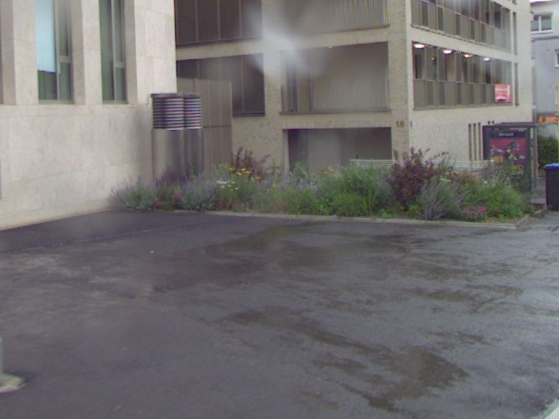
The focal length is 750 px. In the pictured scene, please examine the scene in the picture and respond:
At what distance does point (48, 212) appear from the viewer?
15.1 metres

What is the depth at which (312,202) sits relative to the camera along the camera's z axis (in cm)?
1647

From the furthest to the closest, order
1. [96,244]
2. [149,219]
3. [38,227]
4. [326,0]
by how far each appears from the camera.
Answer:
[326,0]
[149,219]
[38,227]
[96,244]

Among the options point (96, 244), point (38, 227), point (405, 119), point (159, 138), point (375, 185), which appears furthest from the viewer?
point (405, 119)

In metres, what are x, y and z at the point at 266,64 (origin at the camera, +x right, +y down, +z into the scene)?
(-0.52, -5.38, 28.89)

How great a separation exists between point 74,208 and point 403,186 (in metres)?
7.10

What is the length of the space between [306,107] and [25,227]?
61.4ft

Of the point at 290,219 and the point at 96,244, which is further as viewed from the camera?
the point at 290,219

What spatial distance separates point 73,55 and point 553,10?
174 feet

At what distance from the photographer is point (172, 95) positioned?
18.7m

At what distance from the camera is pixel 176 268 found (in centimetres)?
1890

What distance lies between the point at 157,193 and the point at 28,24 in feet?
16.2

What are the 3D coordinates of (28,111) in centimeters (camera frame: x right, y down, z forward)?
(-501, -186, 1432)

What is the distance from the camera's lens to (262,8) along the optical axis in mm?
28754

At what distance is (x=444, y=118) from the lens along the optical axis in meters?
30.9

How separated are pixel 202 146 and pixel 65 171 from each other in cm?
819

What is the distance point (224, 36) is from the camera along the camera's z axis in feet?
97.5

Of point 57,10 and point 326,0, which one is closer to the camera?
point 57,10

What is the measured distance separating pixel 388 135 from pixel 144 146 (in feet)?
43.7

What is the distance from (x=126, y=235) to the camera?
12.4 meters

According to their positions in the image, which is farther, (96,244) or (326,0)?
(326,0)

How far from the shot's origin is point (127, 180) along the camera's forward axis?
60.8 feet

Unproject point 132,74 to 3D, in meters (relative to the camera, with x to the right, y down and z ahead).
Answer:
(-3.86, -3.39, 19.13)
